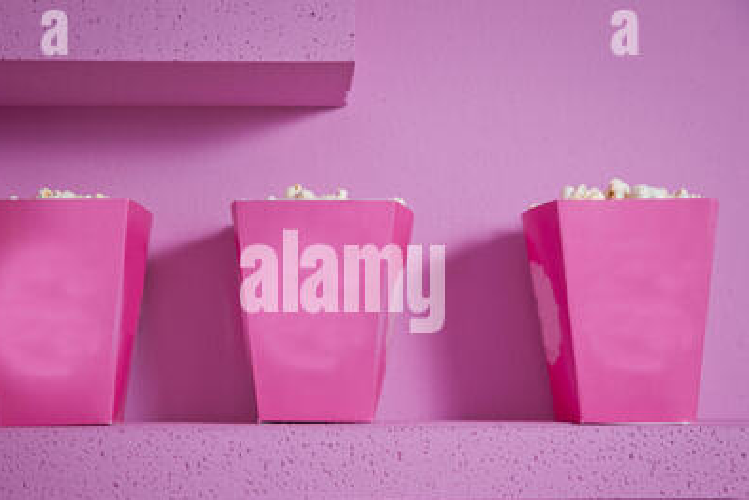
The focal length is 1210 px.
Q: From the camera, how far is the pink popcorn box at column 59, row 305 (cm)? Round it. Just the number.
A: 95
